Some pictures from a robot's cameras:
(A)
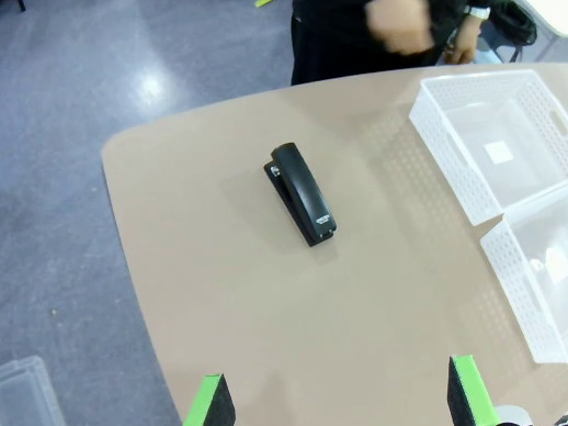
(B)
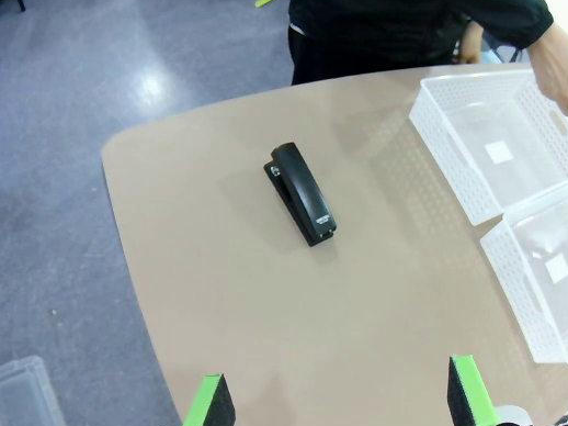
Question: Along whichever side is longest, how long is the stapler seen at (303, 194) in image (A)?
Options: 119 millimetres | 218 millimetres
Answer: 119 millimetres

